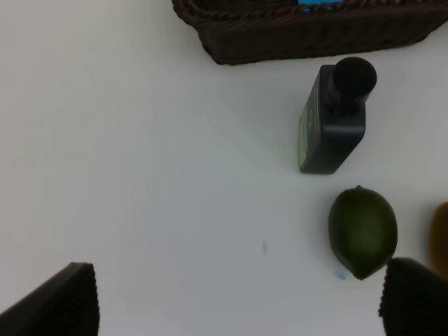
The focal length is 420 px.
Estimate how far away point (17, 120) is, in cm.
44.5
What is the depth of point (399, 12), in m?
0.371
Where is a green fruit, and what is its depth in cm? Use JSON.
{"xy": [363, 232], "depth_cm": 36.3}
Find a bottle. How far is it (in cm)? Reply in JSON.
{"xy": [335, 115], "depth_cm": 33.2}
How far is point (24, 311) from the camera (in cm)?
9.3
